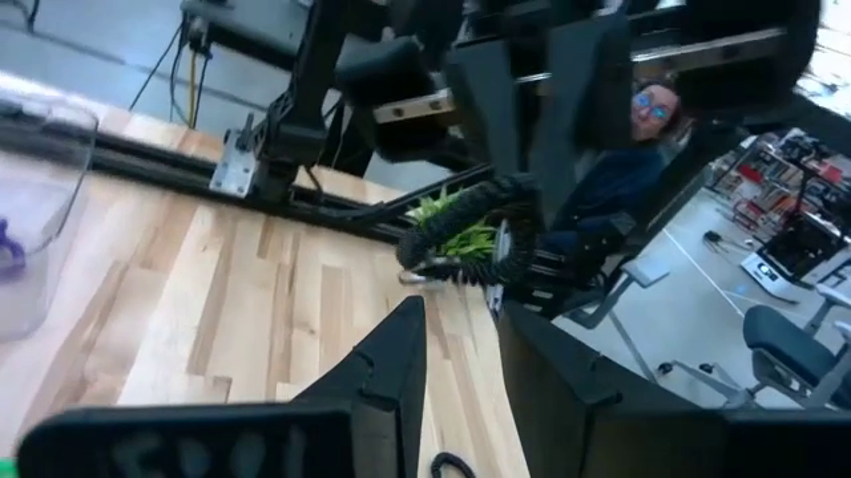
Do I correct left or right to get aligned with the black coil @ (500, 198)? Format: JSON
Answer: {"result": "right"}
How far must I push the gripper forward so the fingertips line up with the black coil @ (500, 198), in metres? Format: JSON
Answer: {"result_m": 0.03}
